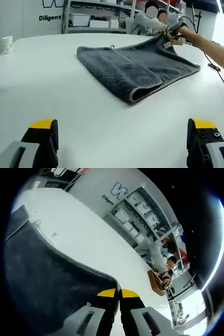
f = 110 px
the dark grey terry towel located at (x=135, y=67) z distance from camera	36.3 cm
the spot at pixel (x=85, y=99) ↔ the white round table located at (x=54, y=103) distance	6.5 cm
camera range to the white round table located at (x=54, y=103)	20.2 cm
